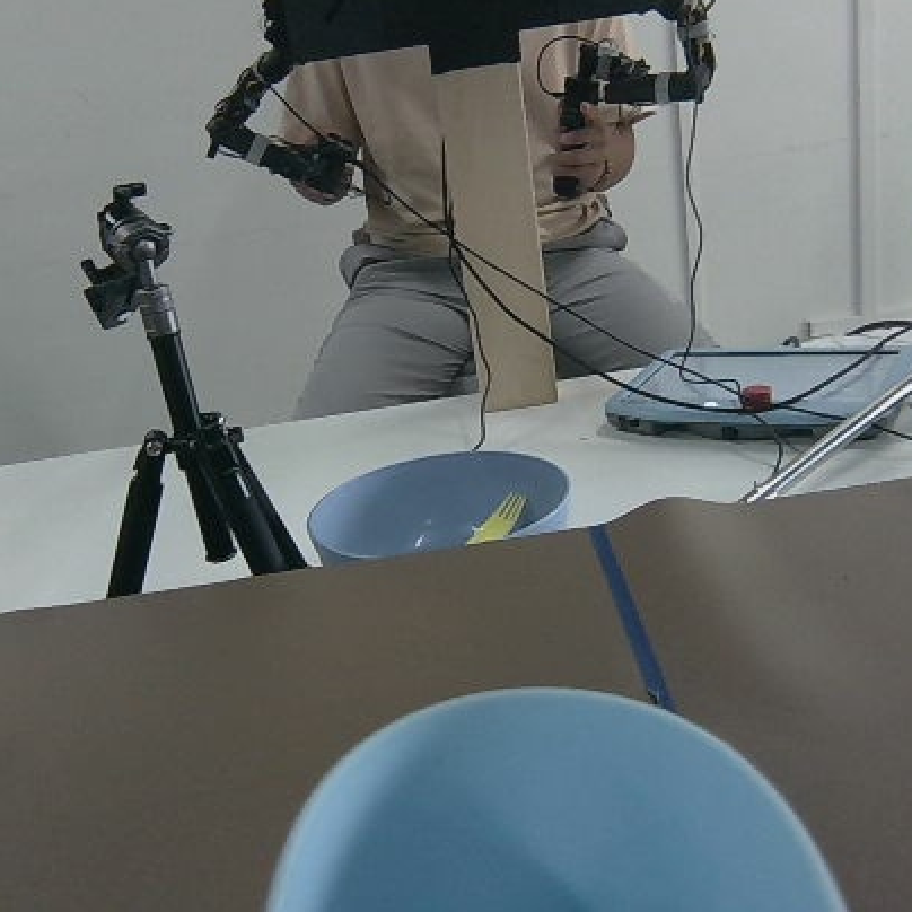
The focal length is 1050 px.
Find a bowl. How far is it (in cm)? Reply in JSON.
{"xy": [425, 502], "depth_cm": 84.7}
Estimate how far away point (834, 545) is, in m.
0.61
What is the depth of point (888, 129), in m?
2.47
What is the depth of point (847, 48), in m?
2.40
